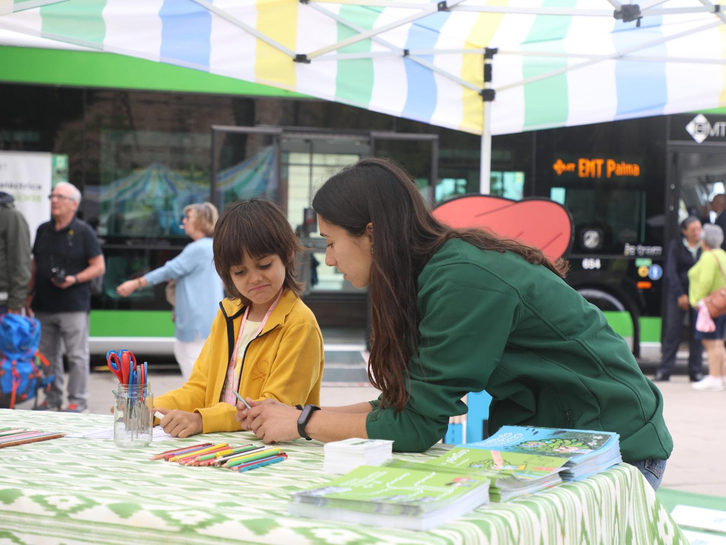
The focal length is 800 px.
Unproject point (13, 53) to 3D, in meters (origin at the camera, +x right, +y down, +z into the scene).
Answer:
(-3.26, -2.04, 7.50)

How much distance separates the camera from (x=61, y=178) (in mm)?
7598

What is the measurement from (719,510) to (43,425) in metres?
3.43

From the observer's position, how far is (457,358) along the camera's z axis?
64.2 inches

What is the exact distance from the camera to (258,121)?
7.96m

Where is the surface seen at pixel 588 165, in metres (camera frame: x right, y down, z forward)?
(2.36, -1.12, 8.43)

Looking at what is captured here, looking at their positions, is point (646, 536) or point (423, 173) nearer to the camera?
point (646, 536)

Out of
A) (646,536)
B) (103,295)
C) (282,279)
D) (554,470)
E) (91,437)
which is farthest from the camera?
(103,295)

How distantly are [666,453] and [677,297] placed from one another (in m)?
6.97

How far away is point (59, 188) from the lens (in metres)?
5.93

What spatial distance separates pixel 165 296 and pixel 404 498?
6.99 m

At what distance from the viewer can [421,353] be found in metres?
1.67

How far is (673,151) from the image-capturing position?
8538mm

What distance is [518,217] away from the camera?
4480 mm

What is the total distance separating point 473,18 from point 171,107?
4120mm

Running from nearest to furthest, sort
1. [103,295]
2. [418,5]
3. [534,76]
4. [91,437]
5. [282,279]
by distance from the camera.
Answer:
1. [91,437]
2. [282,279]
3. [418,5]
4. [534,76]
5. [103,295]

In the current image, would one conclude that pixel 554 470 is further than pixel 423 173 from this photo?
No

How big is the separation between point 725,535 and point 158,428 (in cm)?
275

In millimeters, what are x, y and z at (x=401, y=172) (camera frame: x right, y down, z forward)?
(88, -228, 1830)

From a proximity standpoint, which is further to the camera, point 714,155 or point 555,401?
point 714,155

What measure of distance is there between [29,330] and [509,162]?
494cm

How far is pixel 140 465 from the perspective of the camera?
1.61 meters

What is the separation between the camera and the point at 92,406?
6.49 meters
